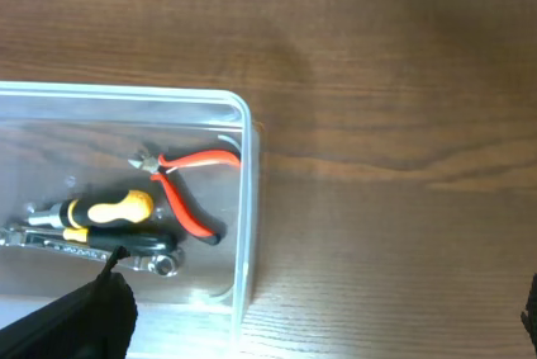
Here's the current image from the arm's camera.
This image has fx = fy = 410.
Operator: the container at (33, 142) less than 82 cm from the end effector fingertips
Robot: yes
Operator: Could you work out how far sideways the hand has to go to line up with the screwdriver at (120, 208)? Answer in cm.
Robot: Probably 17 cm to the left.
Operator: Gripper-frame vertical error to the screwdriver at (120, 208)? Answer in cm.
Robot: Move the gripper 11 cm down.
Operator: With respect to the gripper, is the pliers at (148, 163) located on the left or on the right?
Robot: The pliers at (148, 163)? left.
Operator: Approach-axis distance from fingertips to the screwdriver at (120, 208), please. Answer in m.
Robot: Looks like 0.22 m.
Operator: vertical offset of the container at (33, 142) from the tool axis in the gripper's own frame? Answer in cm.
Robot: It's 7 cm down.
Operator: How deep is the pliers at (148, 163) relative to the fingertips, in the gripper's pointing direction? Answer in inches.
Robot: Approximately 10 in.
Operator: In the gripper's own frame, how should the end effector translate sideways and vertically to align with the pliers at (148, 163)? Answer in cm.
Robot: You'd move 16 cm to the left and 9 cm down.
